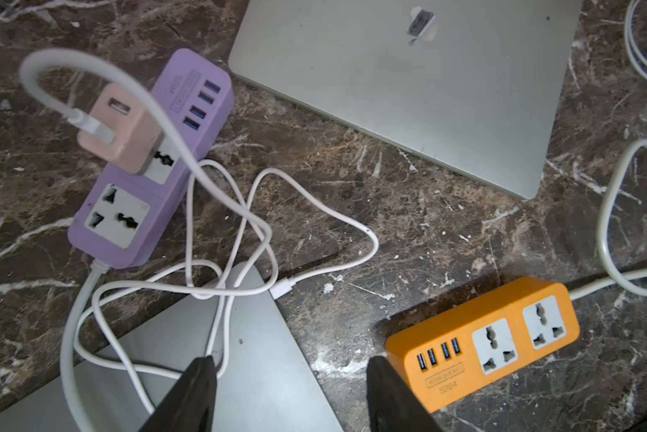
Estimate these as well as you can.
> Should the TCP slide left or right to align with the dark grey laptop at pixel <259, 397>?
(a) left
(b) right
(a) left
> What's the forward offset of the purple power strip at pixel <179, 92> from the fingertips along the tool axis?
(a) 0.17 m
(b) 0.36 m
(c) 0.80 m
(a) 0.17 m
> gripper to the pink charger at pixel <120, 130>: go left or go right?
(a) right
(b) left
(b) left
> For a straight-on approach to the silver laptop at pixel <411, 92>, what lateral and vertical repositioning does the gripper need first?
(a) 0.11 m left / 0.06 m up
(b) 0.11 m left / 0.06 m down
(c) 0.11 m right / 0.06 m down
(d) 0.11 m right / 0.06 m up
(d) 0.11 m right / 0.06 m up
> Do you know how far the fingertips are from the small connector at pixel <283, 286>?
(a) 0.06 m
(b) 0.14 m
(b) 0.14 m
> Report the horizontal and vertical correction that brings the gripper in line with the purple power strip at pixel <179, 92>.
(a) 0.08 m left / 0.07 m up
(b) 0.08 m right / 0.07 m down
(c) 0.08 m left / 0.07 m down
(d) 0.08 m right / 0.07 m up
(a) 0.08 m left / 0.07 m up
> I'm the arm. In my wrist camera, how far is the pink charger at pixel <120, 130> above or below where I'm pointing?
(a) 0.05 m down
(b) 0.05 m up
(b) 0.05 m up
> Tool tip moves 0.06 m along its heading. Still short of the pink charger at pixel <120, 130> afterwards?
(a) Yes
(b) No
(a) Yes
